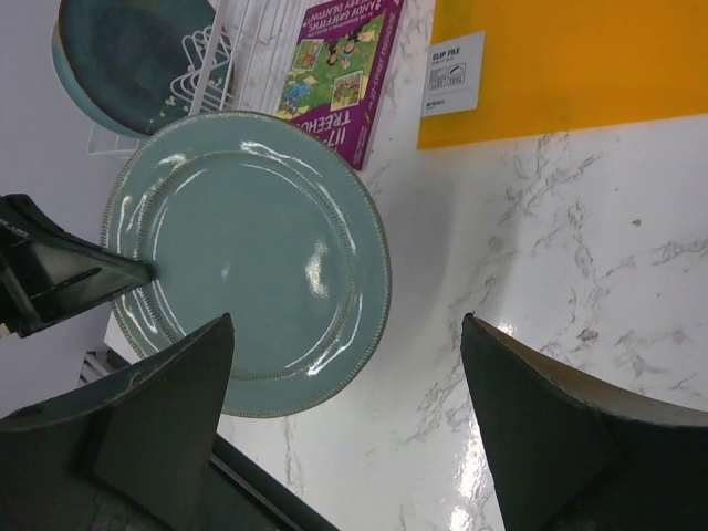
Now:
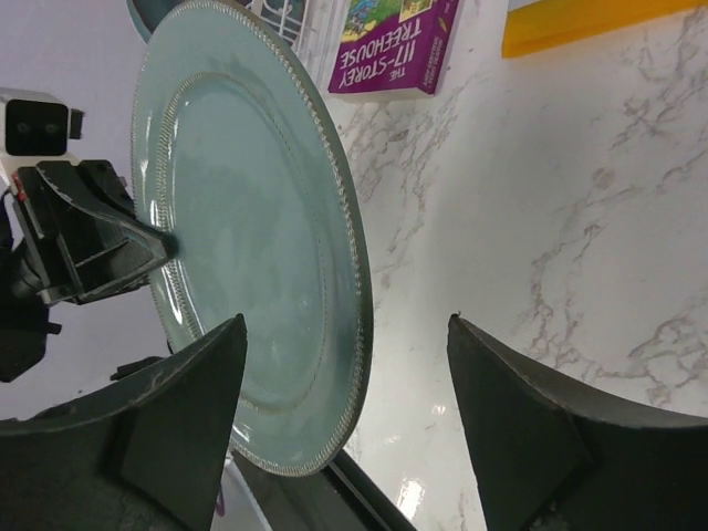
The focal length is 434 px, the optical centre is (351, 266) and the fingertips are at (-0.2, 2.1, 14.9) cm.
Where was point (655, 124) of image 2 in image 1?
[527, 208]
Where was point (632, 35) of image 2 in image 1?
[507, 146]
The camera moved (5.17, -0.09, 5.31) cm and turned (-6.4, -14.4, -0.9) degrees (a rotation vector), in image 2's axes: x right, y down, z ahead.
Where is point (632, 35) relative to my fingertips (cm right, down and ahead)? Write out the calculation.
Match in image 1: (507, 146)
Lens distortion: small
Corrected for the turn = (507, 146) rotated by (6.4, 14.4, 0.9) degrees = (659, 74)
Shift in y = 74 - 35 = 39 px
Pixels from centre = 74 - 266 = -192 px
Depth = (focal length * move down - pixels from centre * move ahead) / shift = (434 * (-0.09) - (-192) * 5.31) / 39 = (-39.06 - (-1019.52)) / 39 = 980.46 / 39 = 25.1 cm
Right of the camera ≈ 16.4 cm
Down from the camera ≈ -13.5 cm
From the fingertips = (right, down, depth) - fingertips = (16.4, -13.5, 25.1) - (-0.2, 2.1, 14.9) = (16.6, -15.6, 10.2) cm
Would the fingertips close on that exact spot? no
